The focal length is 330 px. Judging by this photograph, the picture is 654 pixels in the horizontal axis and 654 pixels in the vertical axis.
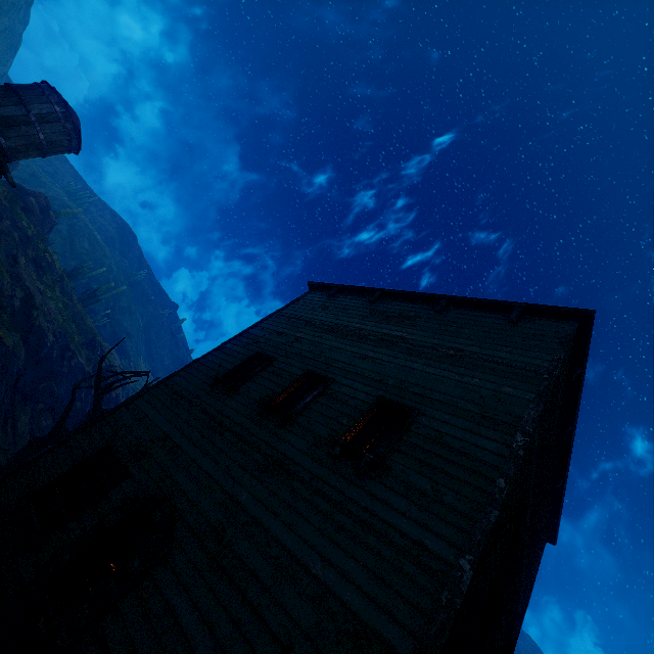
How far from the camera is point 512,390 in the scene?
5664 mm

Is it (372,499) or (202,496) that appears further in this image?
(202,496)

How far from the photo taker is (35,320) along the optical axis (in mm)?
21547

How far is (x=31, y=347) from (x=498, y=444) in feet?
87.2

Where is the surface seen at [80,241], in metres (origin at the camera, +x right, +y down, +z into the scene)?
(-40.73, -14.08, 53.97)

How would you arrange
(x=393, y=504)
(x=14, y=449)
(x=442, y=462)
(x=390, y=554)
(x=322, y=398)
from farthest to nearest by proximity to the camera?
(x=14, y=449)
(x=322, y=398)
(x=442, y=462)
(x=393, y=504)
(x=390, y=554)

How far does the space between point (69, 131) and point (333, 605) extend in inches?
717

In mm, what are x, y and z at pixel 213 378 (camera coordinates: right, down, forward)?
(-2891, 1309, 8297)

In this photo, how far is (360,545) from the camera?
4039 mm

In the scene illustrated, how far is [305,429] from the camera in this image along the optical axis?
5.99 m

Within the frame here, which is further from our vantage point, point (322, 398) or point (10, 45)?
point (10, 45)

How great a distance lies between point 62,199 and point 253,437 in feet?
235

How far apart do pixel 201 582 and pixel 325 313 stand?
23.9 feet

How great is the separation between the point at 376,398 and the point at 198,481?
11.2 ft

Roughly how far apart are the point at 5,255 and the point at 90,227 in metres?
44.7

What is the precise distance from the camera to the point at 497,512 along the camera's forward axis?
399 centimetres

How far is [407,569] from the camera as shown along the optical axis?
369cm

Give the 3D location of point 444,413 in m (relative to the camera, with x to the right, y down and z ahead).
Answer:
(2.00, 1.47, 5.58)

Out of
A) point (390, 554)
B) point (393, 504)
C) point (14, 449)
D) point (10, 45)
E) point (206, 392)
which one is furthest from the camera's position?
point (10, 45)

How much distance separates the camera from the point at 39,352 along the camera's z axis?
2127 centimetres

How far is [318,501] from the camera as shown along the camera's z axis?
184 inches

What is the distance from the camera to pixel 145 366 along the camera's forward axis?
68188 millimetres

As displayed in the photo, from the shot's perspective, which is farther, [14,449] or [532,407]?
[14,449]
